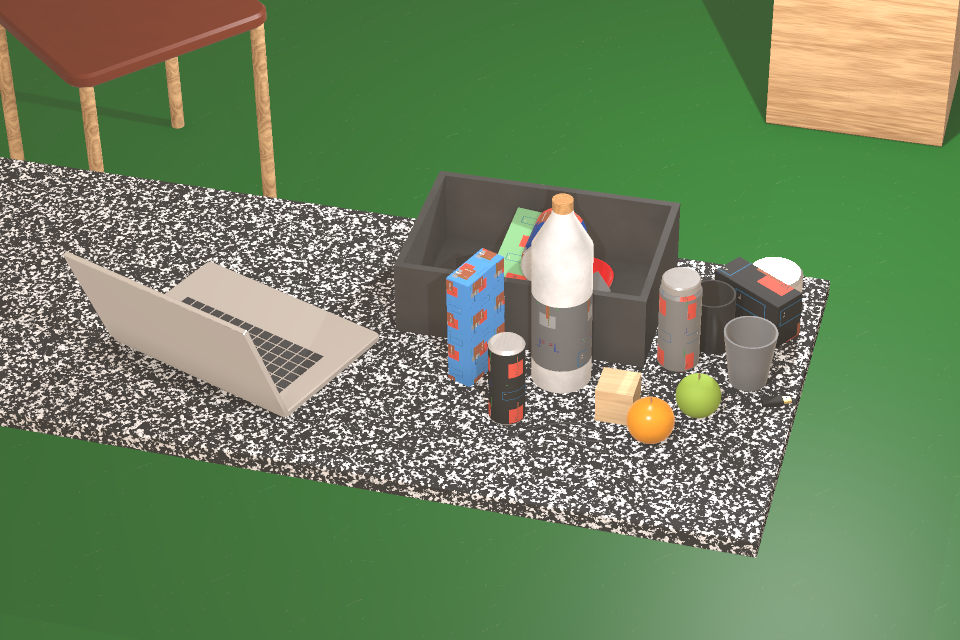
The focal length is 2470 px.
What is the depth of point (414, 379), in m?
3.619
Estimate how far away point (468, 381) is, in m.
3.596
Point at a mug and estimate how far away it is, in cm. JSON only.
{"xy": [715, 314], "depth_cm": 361.3}
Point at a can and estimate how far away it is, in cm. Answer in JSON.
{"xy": [506, 378], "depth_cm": 347.5}
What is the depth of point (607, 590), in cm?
418.0
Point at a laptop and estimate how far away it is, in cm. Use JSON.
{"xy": [222, 348], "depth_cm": 347.1}
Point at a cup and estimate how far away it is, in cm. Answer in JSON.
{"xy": [749, 351], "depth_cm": 352.9}
